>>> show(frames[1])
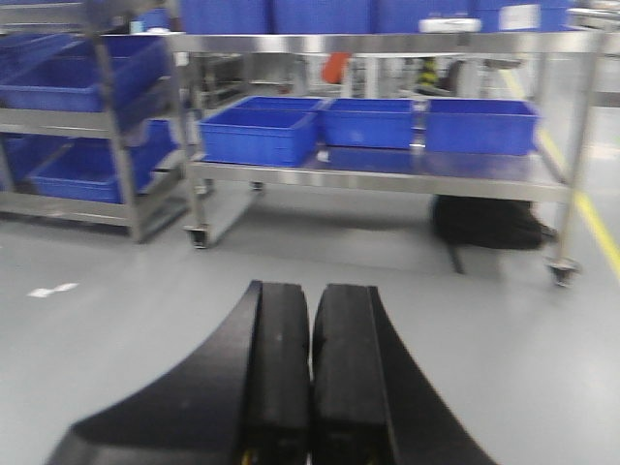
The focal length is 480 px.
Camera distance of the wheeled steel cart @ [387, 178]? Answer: roughly 182cm
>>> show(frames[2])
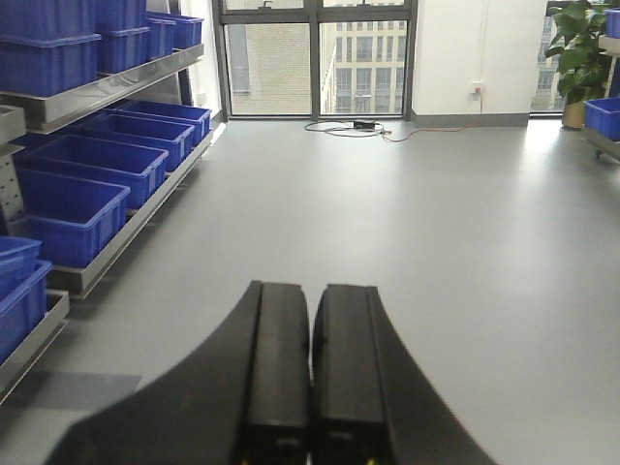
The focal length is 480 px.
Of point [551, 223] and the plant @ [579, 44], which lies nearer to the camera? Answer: point [551, 223]
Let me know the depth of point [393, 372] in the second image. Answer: roughly 10cm
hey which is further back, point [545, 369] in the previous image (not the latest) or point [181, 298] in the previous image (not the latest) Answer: point [181, 298] in the previous image (not the latest)
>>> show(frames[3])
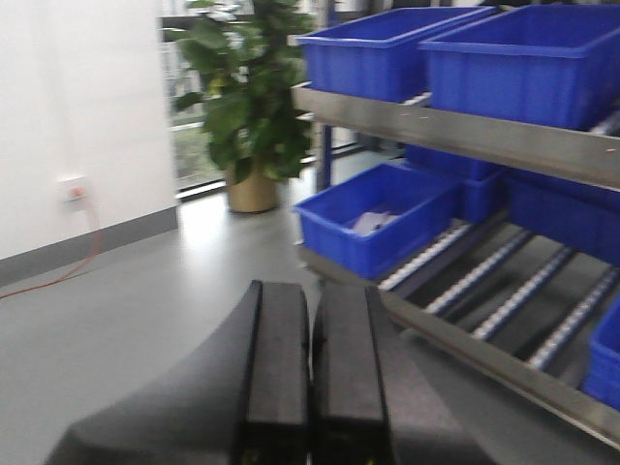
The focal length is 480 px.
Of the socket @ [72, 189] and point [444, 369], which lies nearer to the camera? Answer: point [444, 369]
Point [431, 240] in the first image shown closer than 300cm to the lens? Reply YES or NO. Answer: YES
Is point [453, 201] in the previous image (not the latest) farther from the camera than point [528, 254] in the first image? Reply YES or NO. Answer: YES
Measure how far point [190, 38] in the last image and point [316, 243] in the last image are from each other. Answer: roughly 111cm
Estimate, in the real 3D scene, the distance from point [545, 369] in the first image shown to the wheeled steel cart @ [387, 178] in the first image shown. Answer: roughly 81cm
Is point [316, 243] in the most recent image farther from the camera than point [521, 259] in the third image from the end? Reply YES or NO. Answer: NO
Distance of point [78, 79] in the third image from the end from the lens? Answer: roughly 231cm
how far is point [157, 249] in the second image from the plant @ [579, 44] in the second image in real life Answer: roughly 299cm
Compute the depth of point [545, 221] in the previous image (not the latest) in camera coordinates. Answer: roughly 222cm
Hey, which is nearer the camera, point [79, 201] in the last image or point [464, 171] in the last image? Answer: point [464, 171] in the last image
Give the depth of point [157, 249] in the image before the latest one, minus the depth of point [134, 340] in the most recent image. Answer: 54cm
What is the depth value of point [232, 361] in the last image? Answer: roughly 8cm
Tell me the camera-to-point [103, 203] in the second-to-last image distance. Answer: roughly 175cm
